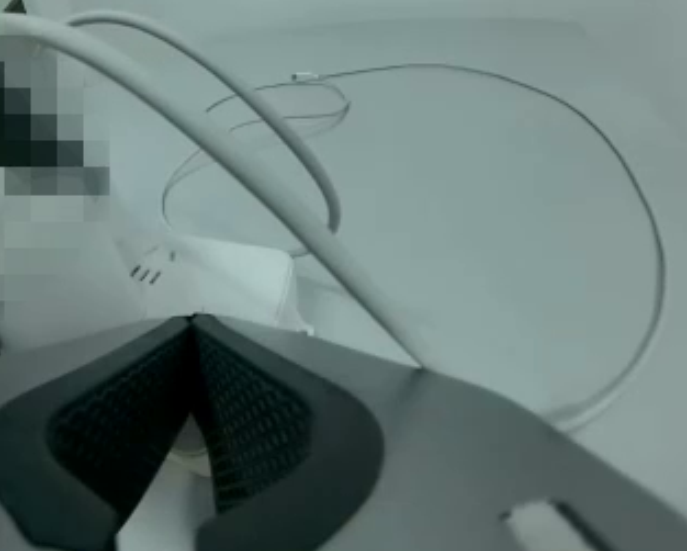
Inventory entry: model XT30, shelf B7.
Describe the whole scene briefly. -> A gripper with two dark fingers reaches in from the bottom of the view, over a plain pale surface. Beyond it are a white, box-like object with slots and pale cables, one of them thin and looping widely across the surface. Part of the left edge is pixelated.
Camera-to-point near (211, 271) range? (Unit: cm) -> 14.0 centimeters.
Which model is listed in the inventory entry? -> The model listed is XT30.
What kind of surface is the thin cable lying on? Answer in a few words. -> A plain, pale grey surface
what is distance of point (266, 5) to the camera
(Unit: cm) -> 83.3 centimeters.
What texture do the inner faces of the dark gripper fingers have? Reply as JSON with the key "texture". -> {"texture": "rows of small raised bumps or ridges"}
